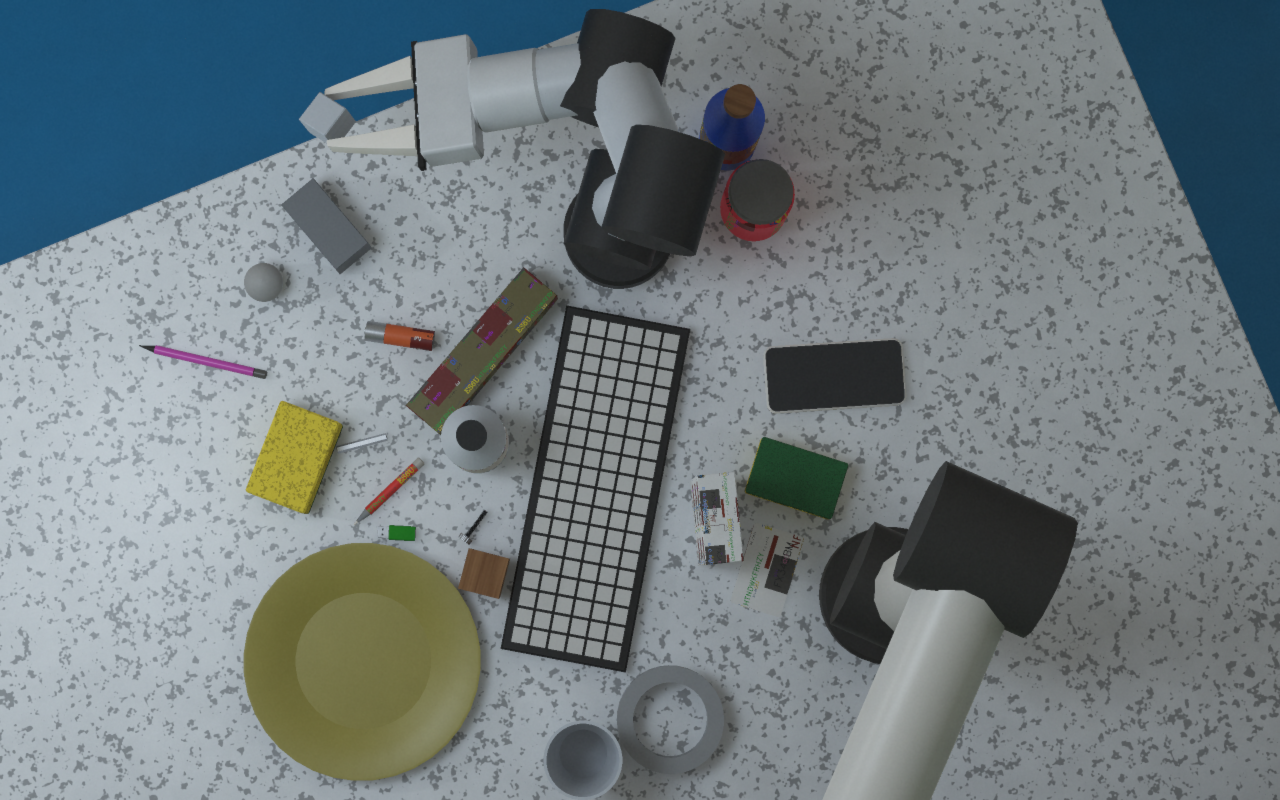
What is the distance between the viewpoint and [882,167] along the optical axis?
2571 millimetres

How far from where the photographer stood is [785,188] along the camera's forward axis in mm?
2444

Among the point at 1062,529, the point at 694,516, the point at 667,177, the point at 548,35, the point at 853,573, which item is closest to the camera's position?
the point at 1062,529

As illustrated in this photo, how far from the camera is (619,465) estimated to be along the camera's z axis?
253.0cm

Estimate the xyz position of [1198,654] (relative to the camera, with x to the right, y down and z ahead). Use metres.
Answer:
(0.574, 0.262, 2.542)

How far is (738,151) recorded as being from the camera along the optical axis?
2.453m

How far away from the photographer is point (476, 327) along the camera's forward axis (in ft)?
8.244

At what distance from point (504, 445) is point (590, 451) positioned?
11.6 centimetres

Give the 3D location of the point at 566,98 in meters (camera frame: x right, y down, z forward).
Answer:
(-0.068, -0.279, 2.290)

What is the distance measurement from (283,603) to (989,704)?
729 mm

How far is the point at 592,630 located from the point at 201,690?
1.324 ft

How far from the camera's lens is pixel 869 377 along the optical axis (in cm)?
254.7

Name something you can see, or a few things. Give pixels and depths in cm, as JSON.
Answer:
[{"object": "bottle", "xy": [733, 124], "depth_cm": 238.5}, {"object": "box", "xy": [716, 518], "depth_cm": 237.4}]

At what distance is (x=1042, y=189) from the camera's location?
257.2cm

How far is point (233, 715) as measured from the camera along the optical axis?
2.520 meters

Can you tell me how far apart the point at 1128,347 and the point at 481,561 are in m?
0.704

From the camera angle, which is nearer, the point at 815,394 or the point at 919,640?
the point at 919,640

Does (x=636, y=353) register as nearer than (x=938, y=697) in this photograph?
No
